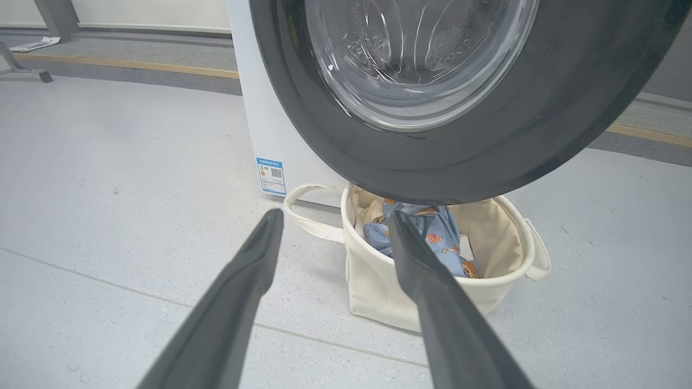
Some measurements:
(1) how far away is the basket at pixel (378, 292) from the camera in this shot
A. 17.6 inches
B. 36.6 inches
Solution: A
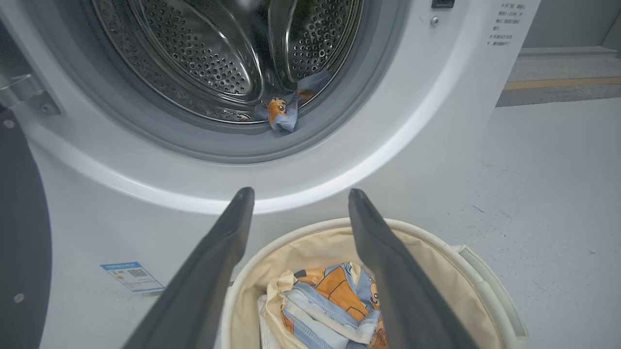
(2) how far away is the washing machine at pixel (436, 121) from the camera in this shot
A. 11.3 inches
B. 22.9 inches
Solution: A
